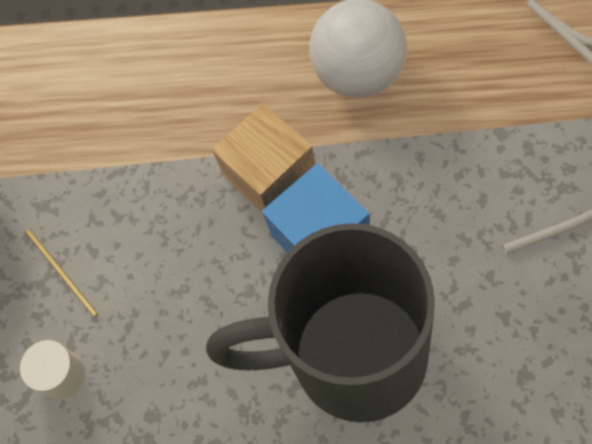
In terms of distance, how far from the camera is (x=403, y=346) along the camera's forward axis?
49.0 cm

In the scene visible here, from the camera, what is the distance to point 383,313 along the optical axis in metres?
0.497

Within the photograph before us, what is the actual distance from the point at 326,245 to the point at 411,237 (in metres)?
0.107

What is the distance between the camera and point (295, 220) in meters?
0.483

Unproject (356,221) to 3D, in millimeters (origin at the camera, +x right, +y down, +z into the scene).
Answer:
(32, 0, 479)

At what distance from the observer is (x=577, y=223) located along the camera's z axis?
0.502m

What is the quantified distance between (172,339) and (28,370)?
7.8 centimetres

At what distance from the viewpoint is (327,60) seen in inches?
20.16

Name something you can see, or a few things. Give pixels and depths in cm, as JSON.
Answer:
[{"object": "ball", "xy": [358, 48], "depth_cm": 50.3}, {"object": "cap", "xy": [52, 369], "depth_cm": 48.3}]

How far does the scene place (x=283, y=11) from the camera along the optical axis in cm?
58.0

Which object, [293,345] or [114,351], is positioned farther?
[114,351]

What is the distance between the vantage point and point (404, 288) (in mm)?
455

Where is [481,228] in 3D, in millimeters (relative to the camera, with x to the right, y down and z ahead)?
(104, 3, 513)

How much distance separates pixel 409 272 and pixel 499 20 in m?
0.213

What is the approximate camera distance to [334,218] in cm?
48.1

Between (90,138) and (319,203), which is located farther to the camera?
(90,138)

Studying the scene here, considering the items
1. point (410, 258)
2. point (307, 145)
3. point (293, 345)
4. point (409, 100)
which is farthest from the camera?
point (409, 100)
